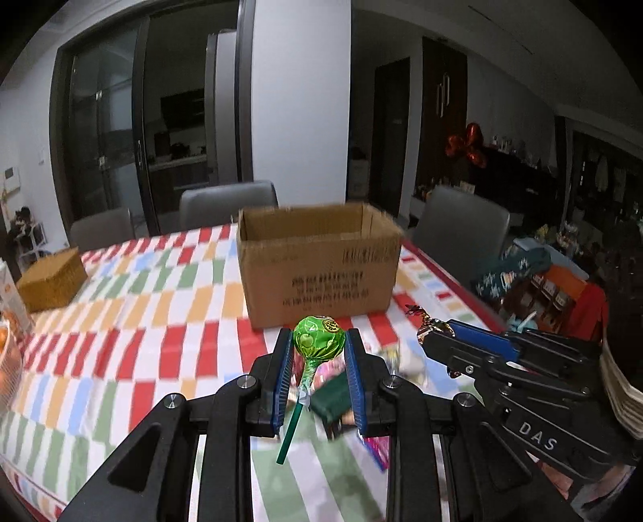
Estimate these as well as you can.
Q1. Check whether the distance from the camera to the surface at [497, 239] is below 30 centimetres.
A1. no

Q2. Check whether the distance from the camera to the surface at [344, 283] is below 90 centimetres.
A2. yes

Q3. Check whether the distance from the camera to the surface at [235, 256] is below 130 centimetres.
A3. yes

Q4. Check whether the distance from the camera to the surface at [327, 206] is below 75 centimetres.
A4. yes

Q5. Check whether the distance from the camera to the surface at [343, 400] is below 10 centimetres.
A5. no

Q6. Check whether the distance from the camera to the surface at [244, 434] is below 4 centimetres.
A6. no

